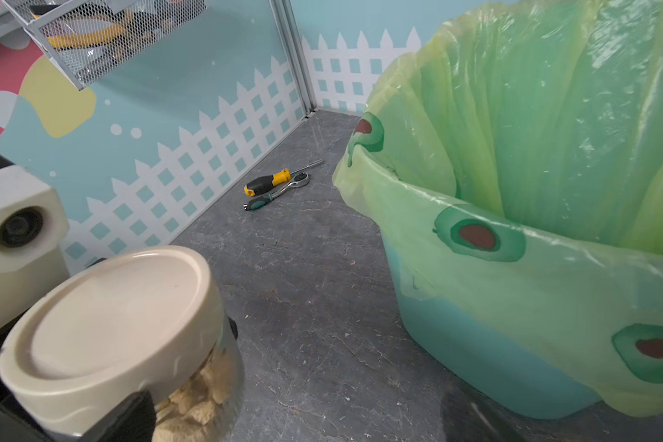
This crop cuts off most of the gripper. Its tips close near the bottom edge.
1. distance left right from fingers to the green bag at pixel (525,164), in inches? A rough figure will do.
9 inches right.
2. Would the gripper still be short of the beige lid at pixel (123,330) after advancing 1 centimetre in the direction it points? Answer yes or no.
Yes
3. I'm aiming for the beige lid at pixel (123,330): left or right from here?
That's left.
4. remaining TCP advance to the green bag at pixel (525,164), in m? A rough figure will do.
Around 0.22 metres forward.
